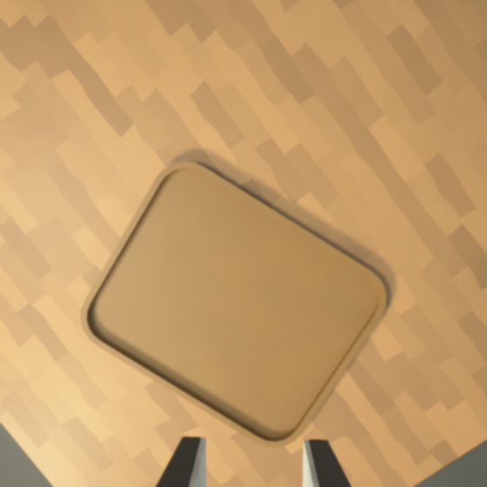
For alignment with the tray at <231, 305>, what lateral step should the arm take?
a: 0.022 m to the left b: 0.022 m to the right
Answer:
a: 0.022 m to the left
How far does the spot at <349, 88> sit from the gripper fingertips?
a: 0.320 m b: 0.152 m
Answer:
a: 0.320 m
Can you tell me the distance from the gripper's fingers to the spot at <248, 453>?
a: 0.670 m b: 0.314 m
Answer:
b: 0.314 m
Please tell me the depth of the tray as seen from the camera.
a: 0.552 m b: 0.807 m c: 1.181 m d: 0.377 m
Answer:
d: 0.377 m
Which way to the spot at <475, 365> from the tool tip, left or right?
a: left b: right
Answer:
b: right
